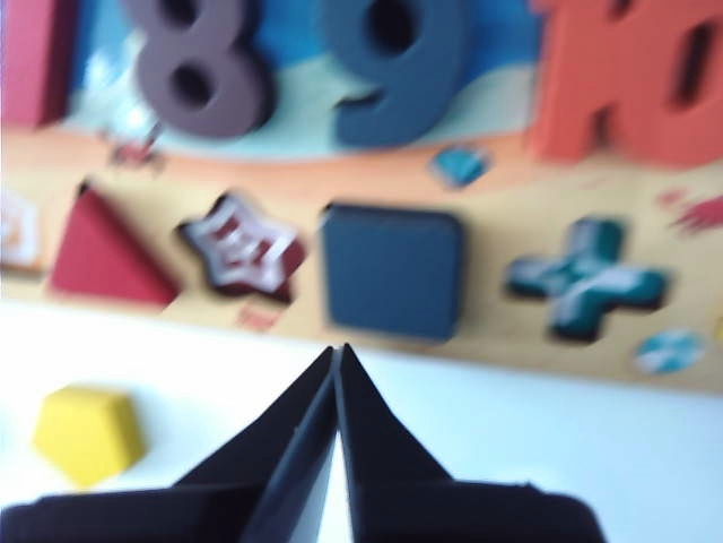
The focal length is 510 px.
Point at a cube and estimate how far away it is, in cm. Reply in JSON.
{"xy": [392, 272], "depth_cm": 12.6}
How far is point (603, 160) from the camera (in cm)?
11.1
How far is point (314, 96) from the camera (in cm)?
11.4
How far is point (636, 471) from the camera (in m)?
0.150
